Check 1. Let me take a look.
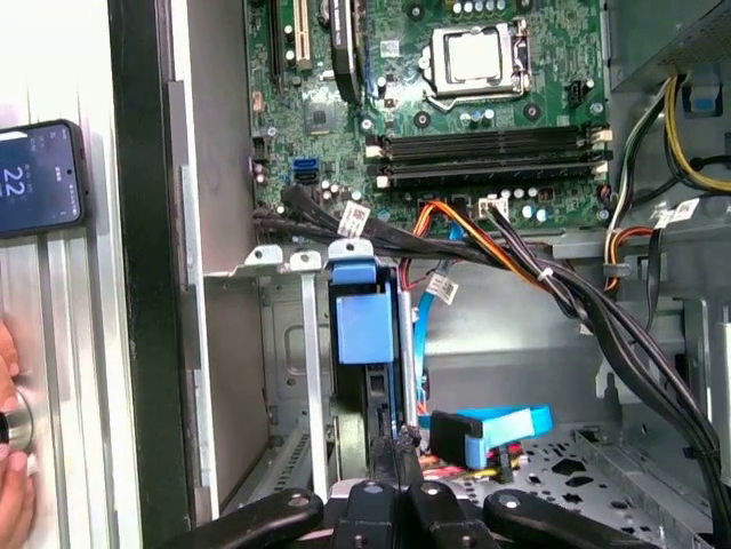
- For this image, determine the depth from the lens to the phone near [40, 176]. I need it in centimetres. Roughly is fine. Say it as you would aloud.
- thirty-three centimetres
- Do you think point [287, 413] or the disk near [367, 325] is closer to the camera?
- the disk near [367, 325]
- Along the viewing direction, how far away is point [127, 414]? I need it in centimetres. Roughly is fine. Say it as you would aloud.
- thirty-five centimetres
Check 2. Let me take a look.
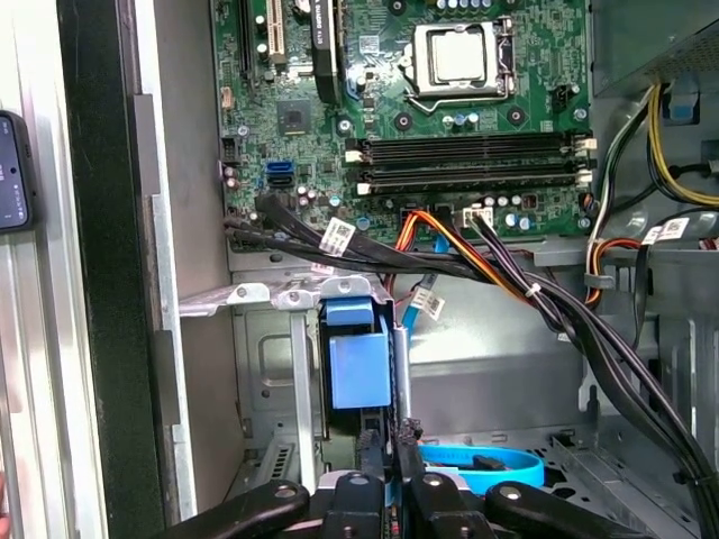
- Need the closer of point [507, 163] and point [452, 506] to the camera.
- point [452, 506]
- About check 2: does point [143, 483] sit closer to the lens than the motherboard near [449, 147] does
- yes
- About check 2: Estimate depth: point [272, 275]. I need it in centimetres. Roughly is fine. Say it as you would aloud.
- thirty-one centimetres
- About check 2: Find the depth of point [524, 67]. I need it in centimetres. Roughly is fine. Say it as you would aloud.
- twenty-nine centimetres
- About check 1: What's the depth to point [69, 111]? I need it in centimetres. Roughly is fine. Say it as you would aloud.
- thirty-four centimetres
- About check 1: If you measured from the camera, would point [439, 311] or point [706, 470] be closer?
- point [706, 470]
